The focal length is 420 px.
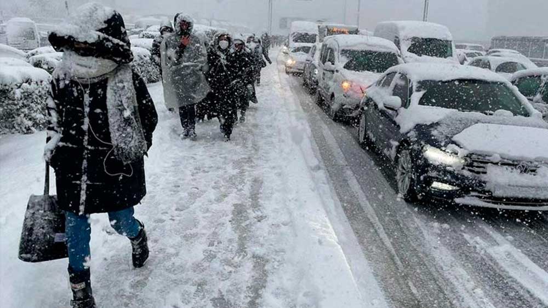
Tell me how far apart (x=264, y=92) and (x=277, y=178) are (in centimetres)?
848

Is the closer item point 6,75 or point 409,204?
point 409,204

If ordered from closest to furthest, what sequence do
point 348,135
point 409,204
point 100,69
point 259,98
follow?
point 100,69, point 409,204, point 348,135, point 259,98

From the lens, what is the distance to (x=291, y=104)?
1188 cm

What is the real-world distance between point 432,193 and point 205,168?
119 inches

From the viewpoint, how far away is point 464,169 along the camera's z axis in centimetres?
447

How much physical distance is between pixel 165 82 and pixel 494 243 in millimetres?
5545

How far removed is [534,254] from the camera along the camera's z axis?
13.1 ft

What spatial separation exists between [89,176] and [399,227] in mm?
3164

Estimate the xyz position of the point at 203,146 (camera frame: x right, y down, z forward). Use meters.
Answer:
(-1.19, -0.12, 7.08)

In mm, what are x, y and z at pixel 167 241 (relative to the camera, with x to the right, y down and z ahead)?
(-983, 809, 3875)

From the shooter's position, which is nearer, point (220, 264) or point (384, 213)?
point (220, 264)

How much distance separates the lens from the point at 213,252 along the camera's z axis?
12.2 ft

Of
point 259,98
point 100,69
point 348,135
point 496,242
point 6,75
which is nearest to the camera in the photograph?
point 100,69

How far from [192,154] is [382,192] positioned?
2955 millimetres

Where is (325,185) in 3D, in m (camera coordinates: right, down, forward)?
(0.69, 0.42, 5.62)

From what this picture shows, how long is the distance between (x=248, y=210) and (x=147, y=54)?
9.03 metres

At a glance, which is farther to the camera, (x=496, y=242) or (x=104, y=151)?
(x=496, y=242)

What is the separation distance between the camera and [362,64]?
10258mm

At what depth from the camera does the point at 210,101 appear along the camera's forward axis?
797 centimetres

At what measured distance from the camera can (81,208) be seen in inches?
102

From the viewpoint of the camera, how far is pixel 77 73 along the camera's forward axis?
8.06ft

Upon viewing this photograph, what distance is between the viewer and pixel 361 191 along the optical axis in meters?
5.46
